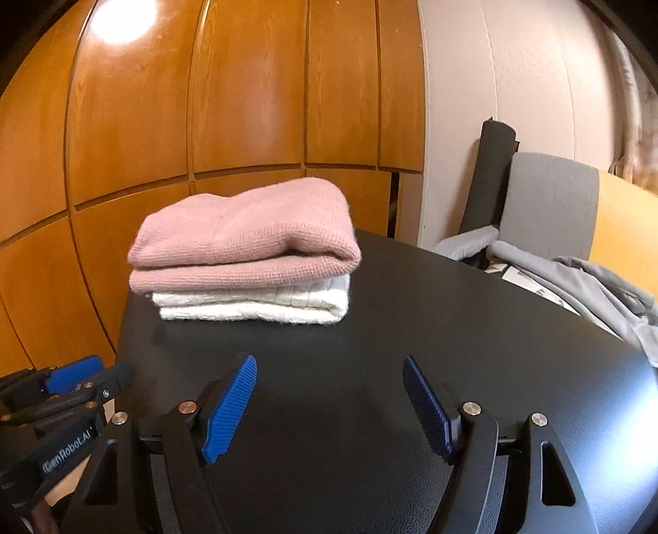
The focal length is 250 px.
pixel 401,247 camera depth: 52 cm
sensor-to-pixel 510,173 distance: 69 cm
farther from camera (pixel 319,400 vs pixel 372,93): pixel 372,93
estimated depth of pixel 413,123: 102 cm
